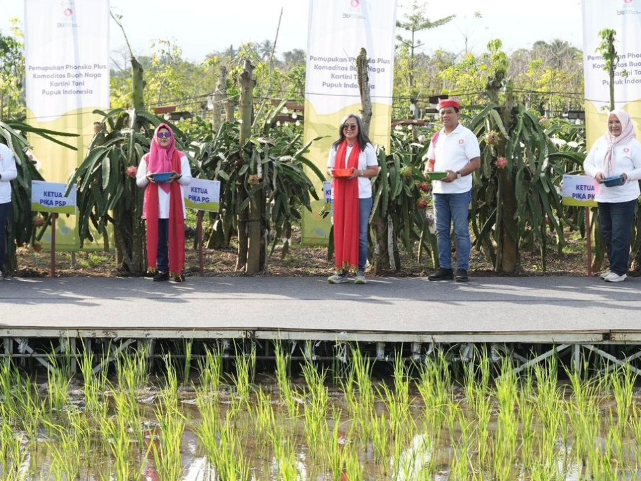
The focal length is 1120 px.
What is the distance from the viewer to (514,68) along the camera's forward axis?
33574mm

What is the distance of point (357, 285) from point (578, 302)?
1.92 m

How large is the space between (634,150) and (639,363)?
243cm

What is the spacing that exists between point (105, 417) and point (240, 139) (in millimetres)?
5000

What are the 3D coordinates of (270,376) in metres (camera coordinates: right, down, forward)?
(-0.30, 0.82, 6.80)

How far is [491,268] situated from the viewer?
10.4 metres

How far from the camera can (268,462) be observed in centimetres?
498

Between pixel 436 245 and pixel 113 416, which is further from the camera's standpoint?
pixel 436 245

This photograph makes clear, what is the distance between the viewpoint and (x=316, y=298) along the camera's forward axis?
26.7ft

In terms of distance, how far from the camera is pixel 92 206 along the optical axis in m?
9.79

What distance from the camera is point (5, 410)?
5.61m

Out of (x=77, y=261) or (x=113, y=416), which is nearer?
(x=113, y=416)

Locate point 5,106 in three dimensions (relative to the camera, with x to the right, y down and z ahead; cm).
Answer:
(-488, -208, 1758)

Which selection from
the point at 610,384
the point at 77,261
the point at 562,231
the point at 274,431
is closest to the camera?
the point at 274,431

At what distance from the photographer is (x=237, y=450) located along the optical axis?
5090 mm

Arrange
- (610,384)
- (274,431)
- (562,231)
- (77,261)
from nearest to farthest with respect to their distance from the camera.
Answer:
(274,431) < (610,384) < (562,231) < (77,261)

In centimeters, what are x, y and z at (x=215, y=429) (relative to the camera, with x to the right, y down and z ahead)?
(-49, 87, 523)

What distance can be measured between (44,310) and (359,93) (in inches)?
147

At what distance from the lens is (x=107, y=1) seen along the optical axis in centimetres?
1010

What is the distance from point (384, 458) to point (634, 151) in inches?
187

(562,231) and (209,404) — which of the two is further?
(562,231)

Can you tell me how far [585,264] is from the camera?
35.3ft

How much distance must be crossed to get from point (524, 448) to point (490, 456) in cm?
18
